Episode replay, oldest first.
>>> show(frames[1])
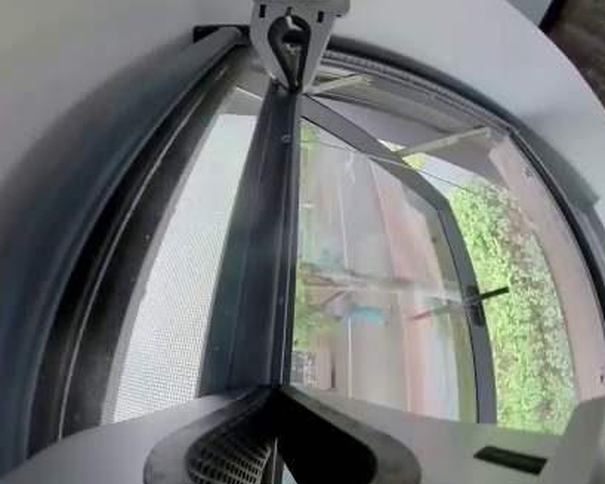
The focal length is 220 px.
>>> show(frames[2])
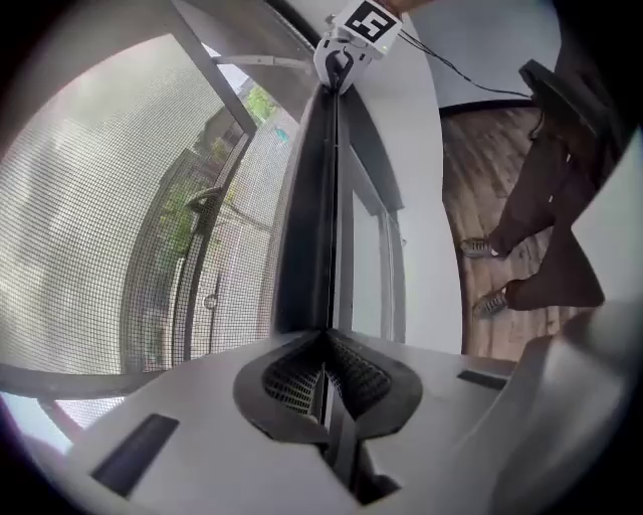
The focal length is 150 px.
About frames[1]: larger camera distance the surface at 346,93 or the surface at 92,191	the surface at 346,93
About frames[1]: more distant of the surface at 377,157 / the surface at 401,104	the surface at 377,157
